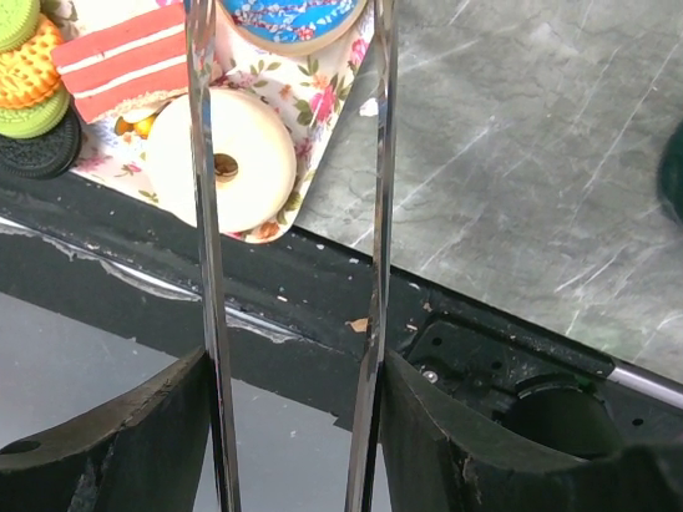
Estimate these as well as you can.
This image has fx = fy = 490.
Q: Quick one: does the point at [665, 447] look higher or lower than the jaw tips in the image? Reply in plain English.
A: In the image, the point at [665, 447] appears lower than the jaw tips.
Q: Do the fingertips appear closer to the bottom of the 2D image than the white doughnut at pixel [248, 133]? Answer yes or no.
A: Yes.
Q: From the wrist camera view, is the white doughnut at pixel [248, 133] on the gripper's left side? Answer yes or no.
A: yes
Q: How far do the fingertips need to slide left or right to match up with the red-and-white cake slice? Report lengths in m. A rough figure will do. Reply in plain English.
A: Measured left/right from the fingertips, the red-and-white cake slice sits 0.08 meters left.
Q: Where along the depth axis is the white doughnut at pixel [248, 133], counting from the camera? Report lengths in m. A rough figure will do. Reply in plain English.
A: As far as I can tell, the white doughnut at pixel [248, 133] is 0.22 meters from the camera.
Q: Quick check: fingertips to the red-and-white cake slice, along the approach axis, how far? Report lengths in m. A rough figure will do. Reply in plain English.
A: The approach depth from the fingertips to the red-and-white cake slice is about 0.13 meters.
